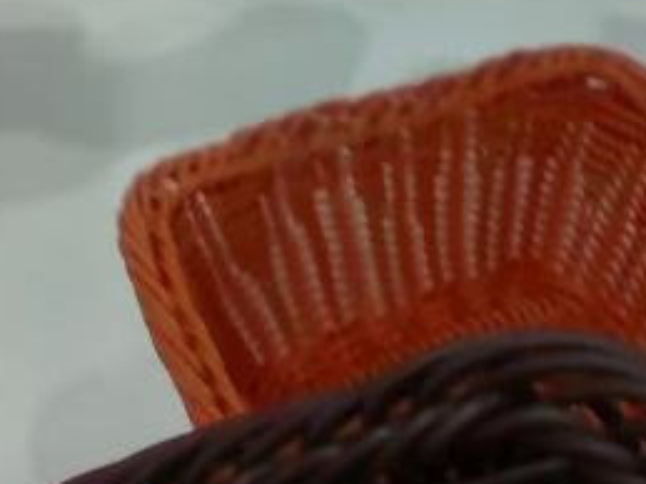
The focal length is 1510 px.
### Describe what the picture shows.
A blurry close-up shows an empty-looking orange woven basket on a pale surface, with a dark brown woven rim in front of it.

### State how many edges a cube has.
A cube has 12 edges.

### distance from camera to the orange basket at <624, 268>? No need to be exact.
53 cm

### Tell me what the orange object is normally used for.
It is a basket, normally used for holding or carrying things.

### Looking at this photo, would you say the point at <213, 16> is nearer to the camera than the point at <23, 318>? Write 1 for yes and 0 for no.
0

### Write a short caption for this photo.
Woven baskets on a pale surface

